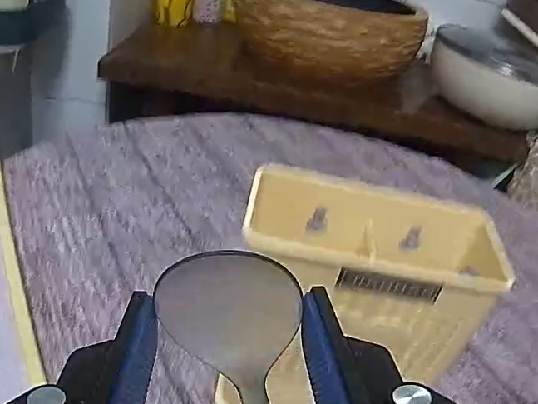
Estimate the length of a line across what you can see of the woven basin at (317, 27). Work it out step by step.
Physical size ≈ 34.0 cm
Opposite edges: (237, 7), (417, 52)
Size in pixels = √((417 - 237)² + (52 - 7)²) = 186 px
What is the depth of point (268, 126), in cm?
70.3
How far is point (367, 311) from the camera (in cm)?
24.6
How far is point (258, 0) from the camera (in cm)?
85.6
